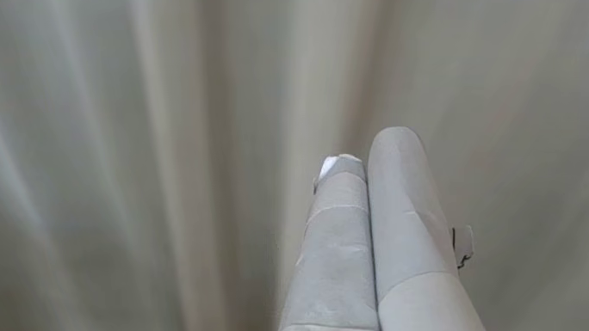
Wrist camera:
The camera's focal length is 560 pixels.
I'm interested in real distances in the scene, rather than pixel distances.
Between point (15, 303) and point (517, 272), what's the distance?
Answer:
Roughly 792 millimeters
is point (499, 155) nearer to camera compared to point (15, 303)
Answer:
Yep
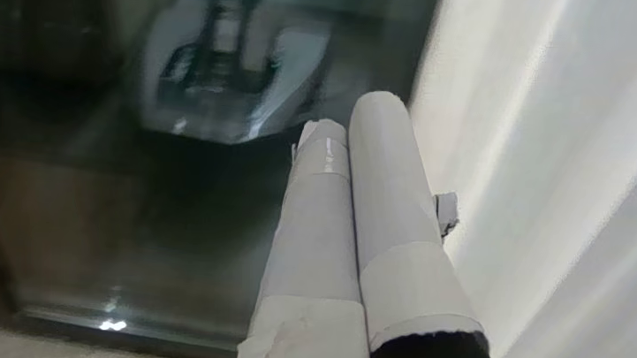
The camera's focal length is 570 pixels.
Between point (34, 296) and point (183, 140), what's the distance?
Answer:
Roughly 587 millimeters
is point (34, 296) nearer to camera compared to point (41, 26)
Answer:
Nope
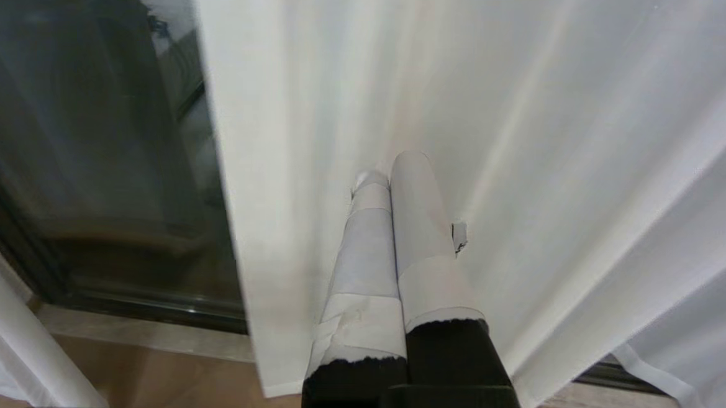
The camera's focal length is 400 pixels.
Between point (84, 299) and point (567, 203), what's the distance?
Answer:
Roughly 1249 millimeters
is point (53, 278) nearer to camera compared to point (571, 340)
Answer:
Nope
